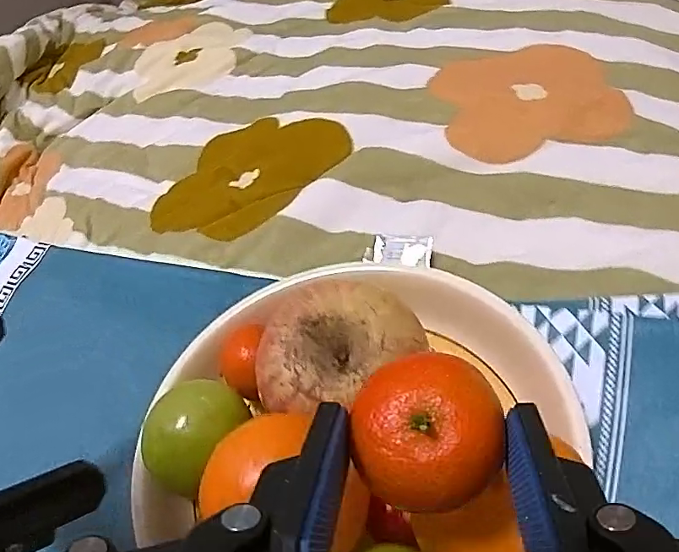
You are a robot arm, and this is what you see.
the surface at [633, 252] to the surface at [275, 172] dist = 45.6 centimeters
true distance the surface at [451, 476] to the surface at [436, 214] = 49.4 centimeters
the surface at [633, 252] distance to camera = 45.6 centimeters
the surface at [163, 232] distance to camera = 68.7 centimeters
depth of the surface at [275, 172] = 68.3 centimeters
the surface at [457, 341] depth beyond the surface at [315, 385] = 5.4 centimeters
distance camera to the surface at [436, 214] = 57.6 centimeters
